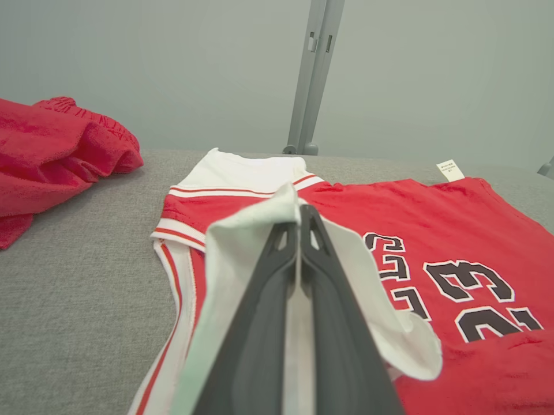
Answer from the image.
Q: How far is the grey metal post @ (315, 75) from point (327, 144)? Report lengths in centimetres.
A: 18.8 centimetres
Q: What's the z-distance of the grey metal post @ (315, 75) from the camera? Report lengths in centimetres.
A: 64.6 centimetres
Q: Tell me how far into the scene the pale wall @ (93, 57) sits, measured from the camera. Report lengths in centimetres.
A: 53.0 centimetres
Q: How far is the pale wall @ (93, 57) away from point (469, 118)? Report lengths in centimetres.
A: 96.5 centimetres
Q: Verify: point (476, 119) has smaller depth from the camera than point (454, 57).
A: no
